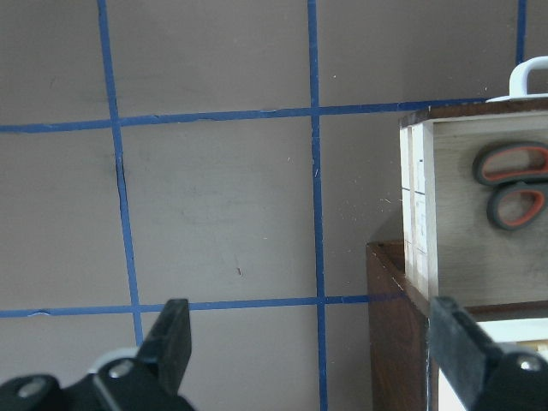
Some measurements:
Find the distance between the spot at pixel column 112, row 372 and the camera. Answer in millimeters. Roughly is fine. Digits only.
Answer:
96
I'm wondering how far the dark wooden cabinet at pixel column 393, row 342 is from the spot at pixel column 54, row 390. Answer in millimeters. Roughly is fine. Digits only.
Answer:
357
Give the depth of the dark wooden cabinet at pixel column 393, row 342 relative to the camera. Answer in millimeters. Roughly is fine. Digits only.
Answer:
397
Depth to the scissors at pixel column 514, row 184, please. Answer in millimeters. Roughly is fine. Digits only.
Answer:
356
